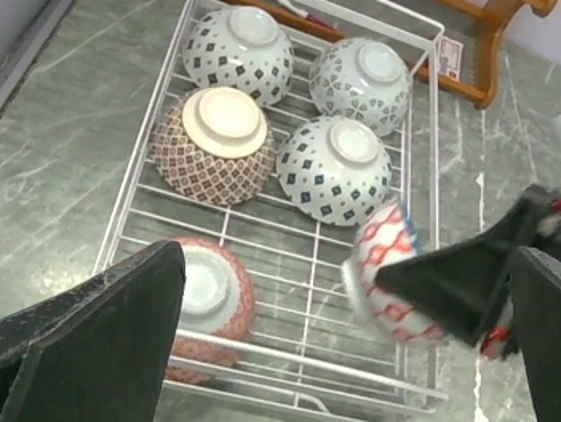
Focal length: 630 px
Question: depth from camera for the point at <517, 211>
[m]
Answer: The depth is 0.34 m.

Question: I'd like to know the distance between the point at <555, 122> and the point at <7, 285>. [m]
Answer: ~0.70 m

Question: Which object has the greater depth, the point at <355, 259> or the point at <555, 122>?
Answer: Probably the point at <555, 122>.

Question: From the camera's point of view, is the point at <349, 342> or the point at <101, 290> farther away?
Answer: That would be the point at <349, 342>.

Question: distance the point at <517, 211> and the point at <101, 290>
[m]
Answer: 0.28 m or so.

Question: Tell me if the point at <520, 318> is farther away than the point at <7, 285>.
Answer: No

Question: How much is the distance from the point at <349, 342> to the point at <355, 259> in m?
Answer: Roughly 0.18 m in a straight line.

